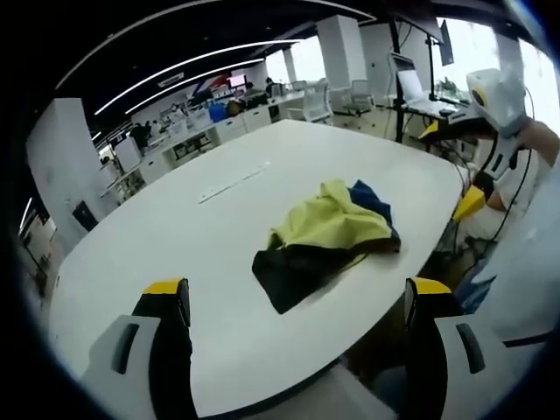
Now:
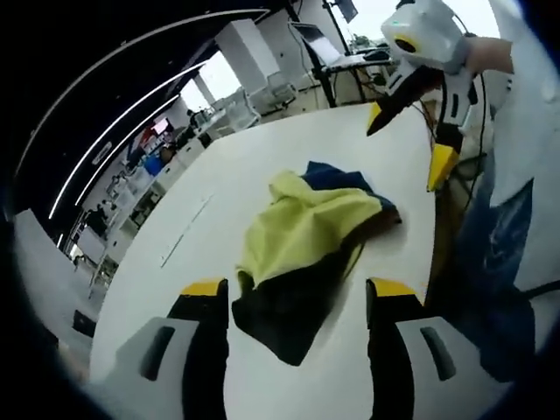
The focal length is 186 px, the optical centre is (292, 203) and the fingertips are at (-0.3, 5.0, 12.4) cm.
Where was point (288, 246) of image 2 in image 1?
[318, 231]
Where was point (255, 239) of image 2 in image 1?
[296, 216]
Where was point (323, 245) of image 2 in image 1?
[341, 241]
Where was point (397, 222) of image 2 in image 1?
[395, 251]
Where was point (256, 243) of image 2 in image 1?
[295, 220]
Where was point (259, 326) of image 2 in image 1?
[270, 274]
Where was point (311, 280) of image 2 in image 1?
[321, 260]
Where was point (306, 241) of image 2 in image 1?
[332, 233]
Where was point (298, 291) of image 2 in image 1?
[311, 262]
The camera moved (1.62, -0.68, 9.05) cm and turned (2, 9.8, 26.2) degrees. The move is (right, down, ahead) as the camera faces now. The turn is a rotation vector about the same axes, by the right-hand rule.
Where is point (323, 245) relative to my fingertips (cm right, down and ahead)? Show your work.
In image 1: (341, 241)
Lens distortion: small
Without the rotation = (341, 241) rotated by (-2, -9.8, -26.2) degrees = (322, 228)
Parallax in y = 228 - 245 = -17 px
Pixels from centre = 228 - 203 = 25 px
Depth = (focal length · move down - pixels from centre · move ahead) / parallax = (186 · (-0.68) - 25 · 9.05) / (-17) = (-126.48 - 226.25) / (-17) = -352.73 / (-17) = 20.7 cm
Right of the camera ≈ 3.5 cm
Down from the camera ≈ 4.9 cm
From the fingertips = (right, down, depth) - fingertips = (3.5, 4.9, 20.7) - (-0.3, 5.0, 12.4) = (3.8, -0.1, 8.3) cm
Is that point where the fingertips would close? no
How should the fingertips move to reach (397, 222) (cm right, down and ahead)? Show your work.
In image 1: (395, 251)
Lens distortion: too large to triangulate
Depth ≈ 20.7 cm
Right of the camera ≈ 13.2 cm
Down from the camera ≈ 2.5 cm
From the fingertips = (right, down, depth) - fingertips = (13.2, 2.5, 20.7) - (-0.3, 5.0, 12.4) = (13.5, -2.5, 8.3) cm
Is that point where the fingertips would close? no
